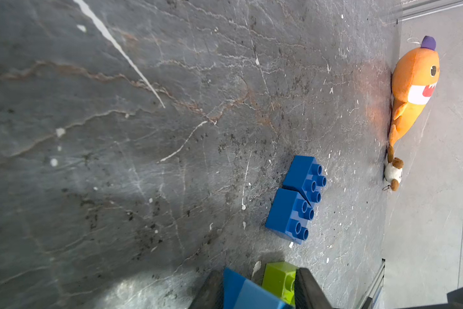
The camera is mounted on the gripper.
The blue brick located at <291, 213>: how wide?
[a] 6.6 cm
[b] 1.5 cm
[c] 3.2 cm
[c] 3.2 cm
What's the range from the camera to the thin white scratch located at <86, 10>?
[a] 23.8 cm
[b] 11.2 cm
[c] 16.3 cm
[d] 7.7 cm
[d] 7.7 cm
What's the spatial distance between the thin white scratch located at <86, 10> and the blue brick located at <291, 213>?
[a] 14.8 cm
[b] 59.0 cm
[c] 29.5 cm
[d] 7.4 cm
[a] 14.8 cm
